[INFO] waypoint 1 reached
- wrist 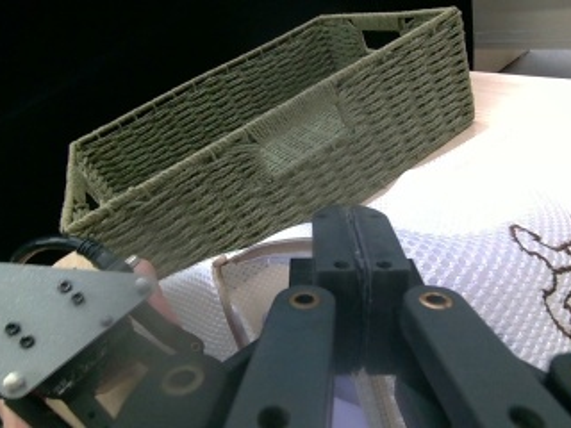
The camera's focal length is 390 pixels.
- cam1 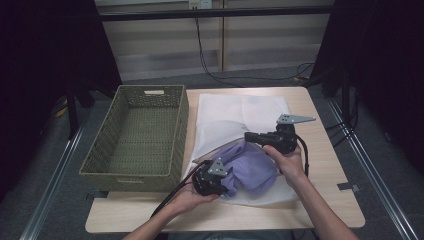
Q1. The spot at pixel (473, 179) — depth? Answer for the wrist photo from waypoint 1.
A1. 326 mm

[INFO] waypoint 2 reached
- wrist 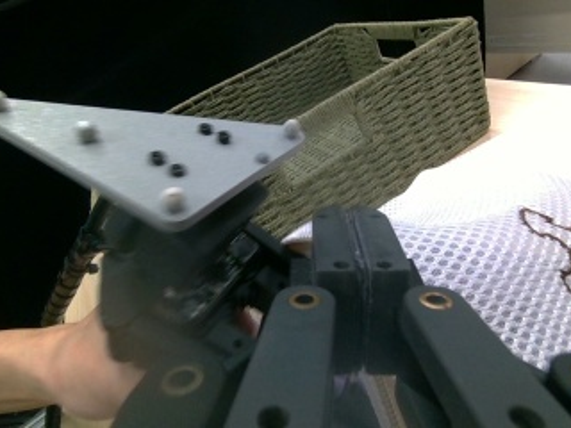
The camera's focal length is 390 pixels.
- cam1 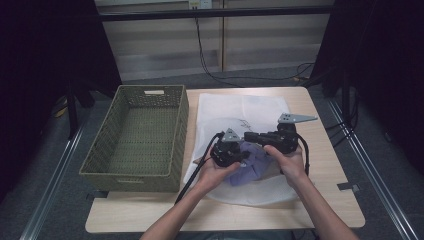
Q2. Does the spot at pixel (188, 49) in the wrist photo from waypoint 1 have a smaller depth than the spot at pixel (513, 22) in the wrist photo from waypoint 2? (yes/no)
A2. Yes

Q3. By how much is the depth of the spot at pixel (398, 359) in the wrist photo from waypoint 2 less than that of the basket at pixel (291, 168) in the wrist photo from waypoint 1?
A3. 258 mm

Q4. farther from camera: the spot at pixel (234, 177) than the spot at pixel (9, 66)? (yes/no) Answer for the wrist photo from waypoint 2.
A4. No

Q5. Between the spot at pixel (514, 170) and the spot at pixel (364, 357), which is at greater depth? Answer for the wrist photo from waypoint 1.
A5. The spot at pixel (514, 170)

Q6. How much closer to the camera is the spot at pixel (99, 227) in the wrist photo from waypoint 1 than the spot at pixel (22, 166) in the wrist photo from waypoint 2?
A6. 737 mm

